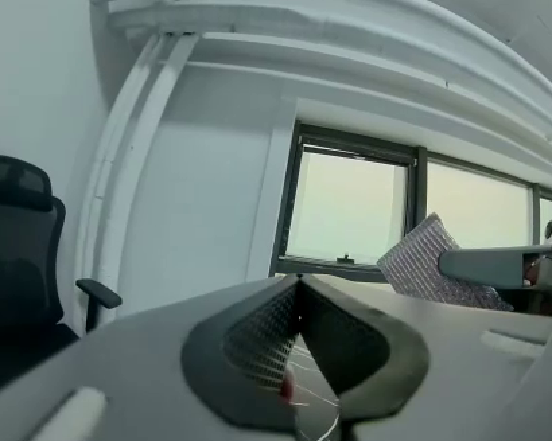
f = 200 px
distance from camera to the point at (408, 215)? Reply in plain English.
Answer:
The point at (408, 215) sits about 118.8cm away.
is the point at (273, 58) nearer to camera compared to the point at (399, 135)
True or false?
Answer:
true
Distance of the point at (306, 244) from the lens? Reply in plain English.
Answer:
Looks like 128.1cm.
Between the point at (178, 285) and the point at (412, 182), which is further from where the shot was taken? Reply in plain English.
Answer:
Probably the point at (412, 182).
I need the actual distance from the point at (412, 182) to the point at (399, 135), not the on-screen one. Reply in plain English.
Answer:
Close to 34.5cm.
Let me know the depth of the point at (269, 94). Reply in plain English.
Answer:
Depth: 93.6cm.
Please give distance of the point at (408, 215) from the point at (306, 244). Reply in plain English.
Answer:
The distance is about 70.8cm.
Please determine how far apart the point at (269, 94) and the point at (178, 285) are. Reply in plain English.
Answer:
About 107.0cm apart.
